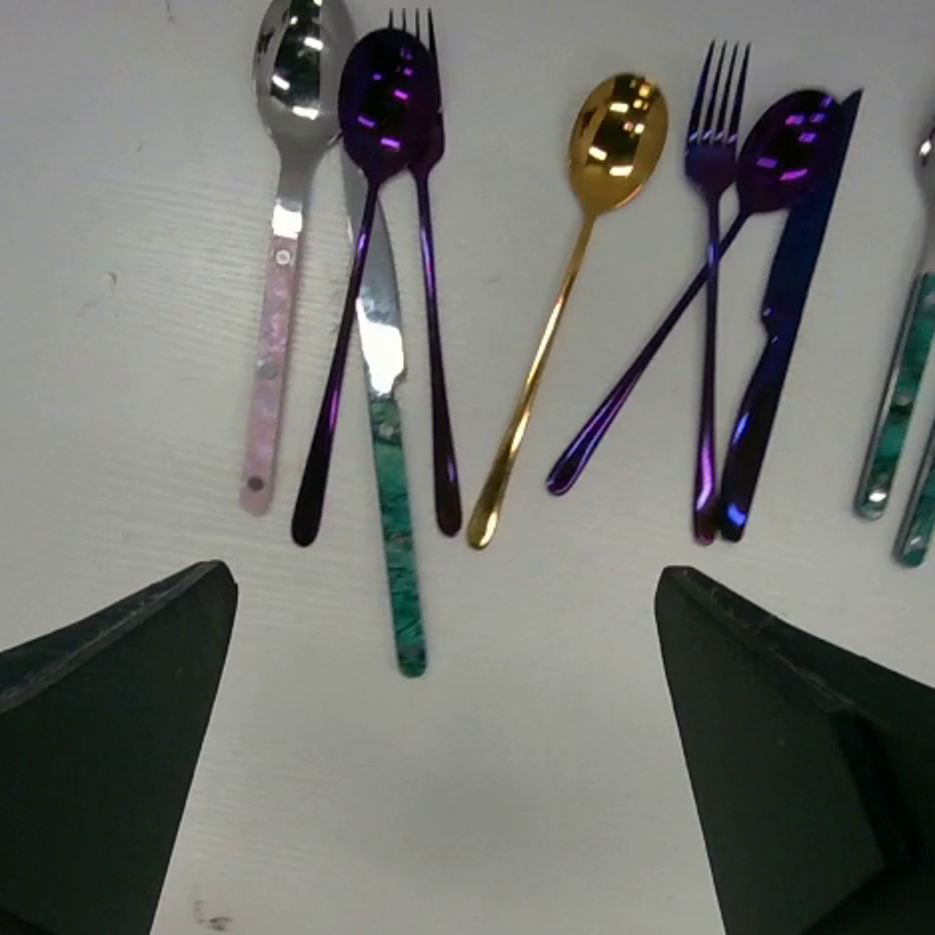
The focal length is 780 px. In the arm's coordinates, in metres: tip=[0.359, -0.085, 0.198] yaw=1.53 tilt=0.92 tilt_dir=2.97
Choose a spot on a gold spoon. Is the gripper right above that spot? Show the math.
Gold spoon: pixel (562, 298)
Where the gripper would land: (390, 544)
Offset right in the image ≈ 0.072 m
Offset up in the image ≈ 0.105 m
Image right, in the arm's axes = (cos(yaw), sin(yaw)) = (cos(1.53), sin(1.53)) = (0.041, 0.999)
Image up, in the arm's axes = (-sin(yaw), cos(yaw)) = (-0.999, 0.041)
Move = offset right × image right + offset up × image up = 0.072 × (0.041, 0.999) + 0.105 × (-0.999, 0.041) = (-0.102, 0.076) m
New position = tip + move = (0.359, -0.085) + (-0.102, 0.076) = (0.257, -0.009) m
Distance to move = √((-0.102)² + 0.076²) = 0.127 m
Lined up (within 0.02 m)? 0.127 ≥ 0.02, so no
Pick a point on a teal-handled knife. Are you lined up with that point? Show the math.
Teal-handled knife: pixel (388, 482)
Where the gripper would land: (390, 544)
Offset right in the image ≈ -0.001 m
Offset up in the image ≈ 0.025 m
Image right, in the arm's axes = (cos(yaw), sin(yaw)) = (cos(1.53), sin(1.53)) = (0.041, 0.999)
Image up, in the arm's axes = (-sin(yaw), cos(yaw)) = (-0.999, 0.041)
Move = offset right × image right + offset up × image up = -0.001 × (0.041, 0.999) + 0.025 × (-0.999, 0.041) = (-0.025, 0.000) m
New position = tip + move = (0.359, -0.085) + (-0.025, 0.000) = (0.334, -0.085) m
Distance to move = √((-0.025)² + 0.000²) = 0.025 m
Lined up (within 0.02 m)? 0.025 ≥ 0.02, so no
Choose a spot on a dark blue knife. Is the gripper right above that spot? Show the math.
Dark blue knife: pixel (778, 340)
Where the gripper would land: (390, 544)
Offset right in the image ≈ 0.170 m
Offset up in the image ≈ 0.090 m
Image right, in the arm's axes = (cos(yaw), sin(yaw)) = (cos(1.53), sin(1.53)) = (0.041, 0.999)
Image up, in the arm's axes = (-sin(yaw), cos(yaw)) = (-0.999, 0.041)
Move = offset right × image right + offset up × image up = 0.170 × (0.041, 0.999) + 0.090 × (-0.999, 0.041) = (-0.083, 0.174) m
New position = tip + move = (0.359, -0.085) + (-0.083, 0.174) = (0.276, 0.089) m
Distance to move = √((-0.083)² + 0.174²) = 0.193 m
Lined up (within 0.02 m)? 0.193 ≥ 0.02, so no
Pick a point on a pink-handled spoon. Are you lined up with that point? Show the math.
Pink-handled spoon: pixel (272, 298)
Where the gripper would land: (390, 544)
Offset right in the image ≈ -0.048 m
Offset up in the image ≈ 0.099 m
Image right, in the arm's axes = (cos(yaw), sin(yaw)) = (cos(1.53), sin(1.53)) = (0.041, 0.999)
Image up, in the arm's axes = (-sin(yaw), cos(yaw)) = (-0.999, 0.041)
Move = offset right × image right + offset up × image up = -0.048 × (0.041, 0.999) + 0.099 × (-0.999, 0.041) = (-0.101, -0.044) m
New position = tip + move = (0.359, -0.085) + (-0.101, -0.044) = (0.258, -0.129) m
Distance to move = √((-0.101)² + (-0.044)²) = 0.110 m
Lined up (within 0.02 m)? 0.110 ≥ 0.02, so no
